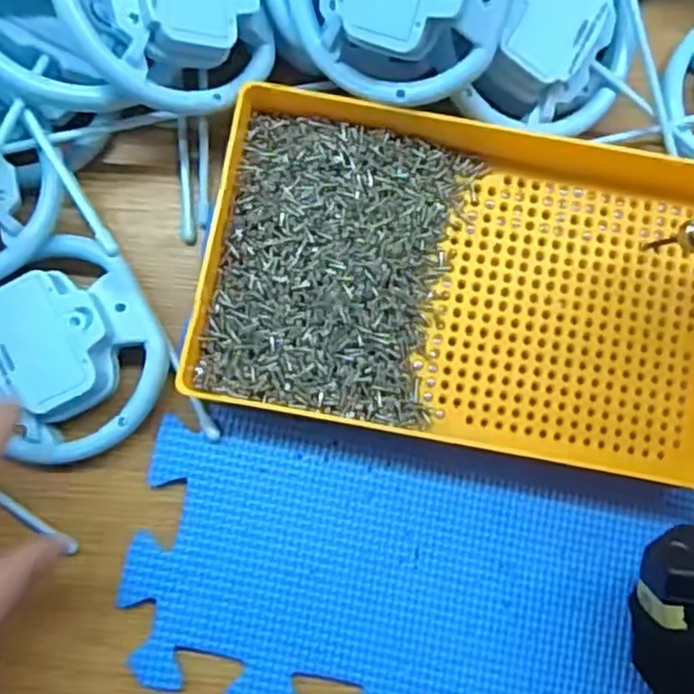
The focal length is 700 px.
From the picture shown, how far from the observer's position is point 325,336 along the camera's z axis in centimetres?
31.6

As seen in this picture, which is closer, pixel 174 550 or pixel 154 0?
pixel 154 0

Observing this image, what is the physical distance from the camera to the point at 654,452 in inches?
12.85

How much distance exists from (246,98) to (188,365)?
127 millimetres

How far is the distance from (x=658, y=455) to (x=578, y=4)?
21.0 centimetres

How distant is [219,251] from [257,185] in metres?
0.037

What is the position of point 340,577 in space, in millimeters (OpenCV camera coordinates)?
(-3, 108, 327)

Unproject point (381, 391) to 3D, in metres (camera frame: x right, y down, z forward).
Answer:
(0.016, 0.020, 0.319)

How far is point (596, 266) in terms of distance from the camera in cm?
33.8

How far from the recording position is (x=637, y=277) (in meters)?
0.339

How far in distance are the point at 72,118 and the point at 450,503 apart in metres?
0.266

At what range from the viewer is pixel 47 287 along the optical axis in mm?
311

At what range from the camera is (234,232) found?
1.067 ft

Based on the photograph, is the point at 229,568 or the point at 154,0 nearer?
the point at 154,0

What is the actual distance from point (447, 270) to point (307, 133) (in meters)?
0.094

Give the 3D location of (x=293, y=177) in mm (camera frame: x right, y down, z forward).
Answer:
(-25, -79, 330)

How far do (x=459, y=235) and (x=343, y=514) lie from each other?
145 millimetres

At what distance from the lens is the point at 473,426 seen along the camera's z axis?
327mm

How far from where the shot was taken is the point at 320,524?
13.00 inches

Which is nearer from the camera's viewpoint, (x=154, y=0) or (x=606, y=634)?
(x=154, y=0)

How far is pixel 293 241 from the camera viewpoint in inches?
12.72
